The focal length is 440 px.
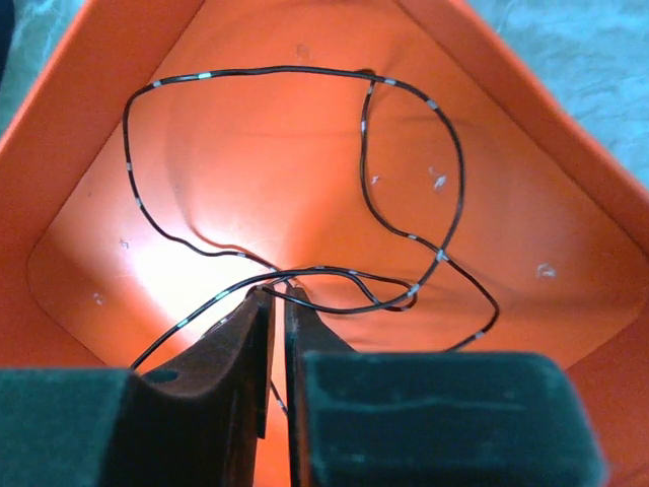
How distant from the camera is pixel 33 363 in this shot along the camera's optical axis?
162 mm

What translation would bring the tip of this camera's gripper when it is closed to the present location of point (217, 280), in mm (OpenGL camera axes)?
(-27, 3, -24)

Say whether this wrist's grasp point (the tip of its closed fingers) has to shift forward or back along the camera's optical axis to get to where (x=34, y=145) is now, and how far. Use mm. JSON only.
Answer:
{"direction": "back", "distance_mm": 31}

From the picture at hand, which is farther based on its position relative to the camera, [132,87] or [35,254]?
[35,254]

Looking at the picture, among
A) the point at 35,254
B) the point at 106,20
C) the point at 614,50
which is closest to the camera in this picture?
the point at 106,20

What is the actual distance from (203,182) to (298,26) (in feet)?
0.207

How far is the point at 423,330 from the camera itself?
170 millimetres

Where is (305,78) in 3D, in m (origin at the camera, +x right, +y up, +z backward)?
(-0.007, 0.056, -0.148)

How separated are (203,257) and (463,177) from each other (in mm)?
100

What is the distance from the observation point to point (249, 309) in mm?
115

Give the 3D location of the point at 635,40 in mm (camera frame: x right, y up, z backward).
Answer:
(94, 62, -138)

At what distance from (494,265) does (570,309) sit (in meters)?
0.031

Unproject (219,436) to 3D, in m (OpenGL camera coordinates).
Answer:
(-0.015, -0.028, -0.063)

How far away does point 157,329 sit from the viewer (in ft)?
0.594

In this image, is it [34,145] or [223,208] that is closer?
[34,145]

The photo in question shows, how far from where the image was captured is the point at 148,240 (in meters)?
0.170

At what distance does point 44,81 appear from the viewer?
0.100 metres

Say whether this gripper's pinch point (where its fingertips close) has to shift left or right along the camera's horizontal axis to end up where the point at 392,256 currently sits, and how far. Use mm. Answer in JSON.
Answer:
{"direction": "right", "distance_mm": 40}

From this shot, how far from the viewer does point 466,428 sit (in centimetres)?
3.1

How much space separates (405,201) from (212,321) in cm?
9.0

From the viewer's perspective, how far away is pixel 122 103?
147 millimetres

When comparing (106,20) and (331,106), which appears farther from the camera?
(331,106)

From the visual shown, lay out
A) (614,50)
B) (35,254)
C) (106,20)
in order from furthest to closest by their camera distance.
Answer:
(35,254) → (614,50) → (106,20)

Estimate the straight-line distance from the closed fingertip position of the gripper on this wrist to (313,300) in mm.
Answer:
25

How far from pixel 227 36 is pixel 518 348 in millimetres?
152

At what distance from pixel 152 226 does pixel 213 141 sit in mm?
42

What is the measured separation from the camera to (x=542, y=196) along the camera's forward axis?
151 mm
